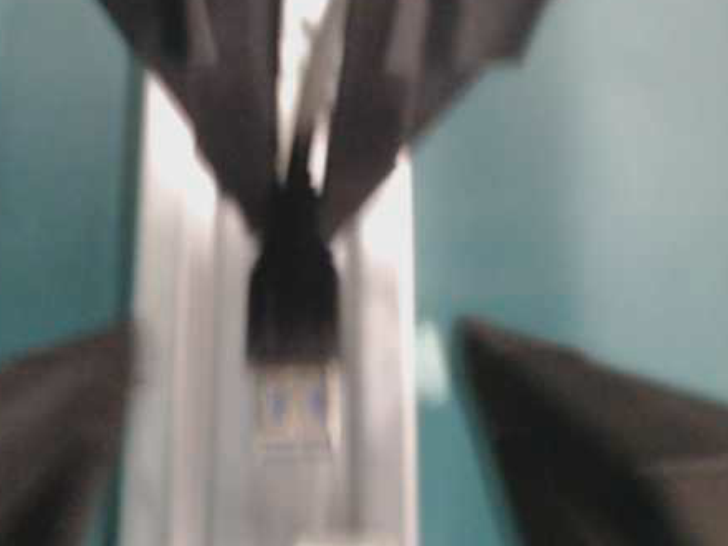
<question>What is the depth value of the point at x=181, y=515? Tell me briefly.</question>
<answer>About 0.222 metres.</answer>
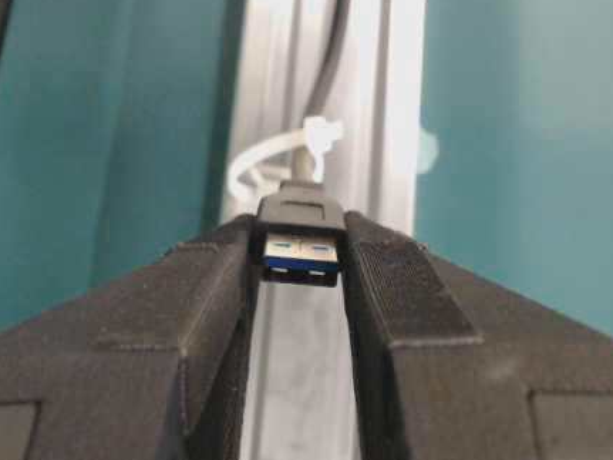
<question>What is the depth value of the point at x=219, y=33? Tell me briefly.</question>
<answer>About 0.320 metres.</answer>
